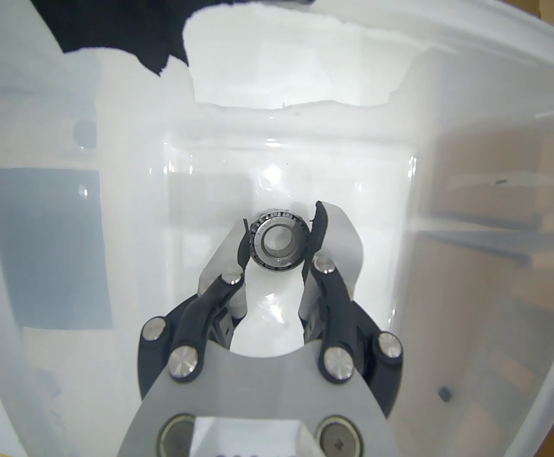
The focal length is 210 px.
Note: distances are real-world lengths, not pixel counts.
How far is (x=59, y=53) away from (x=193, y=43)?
86 millimetres

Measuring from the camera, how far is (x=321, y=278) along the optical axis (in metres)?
0.081

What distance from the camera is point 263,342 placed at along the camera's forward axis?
0.154 meters

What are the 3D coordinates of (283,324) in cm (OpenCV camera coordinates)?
(0.9, 7.9, 15.3)

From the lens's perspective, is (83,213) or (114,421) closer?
(83,213)

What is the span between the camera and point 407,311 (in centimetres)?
14.5

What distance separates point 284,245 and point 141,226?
9.4 centimetres

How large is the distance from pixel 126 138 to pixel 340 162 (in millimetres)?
137

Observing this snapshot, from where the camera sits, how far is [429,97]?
0.434ft

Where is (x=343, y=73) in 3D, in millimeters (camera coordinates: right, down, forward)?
(47, -93, 128)

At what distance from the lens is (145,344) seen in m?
0.065

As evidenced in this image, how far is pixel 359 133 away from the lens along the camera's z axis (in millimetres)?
134

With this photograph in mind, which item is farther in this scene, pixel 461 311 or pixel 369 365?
pixel 461 311

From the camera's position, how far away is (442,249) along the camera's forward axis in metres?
0.121

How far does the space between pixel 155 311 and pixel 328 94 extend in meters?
0.188

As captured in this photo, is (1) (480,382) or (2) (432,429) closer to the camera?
(1) (480,382)

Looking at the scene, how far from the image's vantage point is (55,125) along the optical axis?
0.397 ft

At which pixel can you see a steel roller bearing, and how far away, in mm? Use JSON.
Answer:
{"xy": [278, 243], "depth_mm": 132}
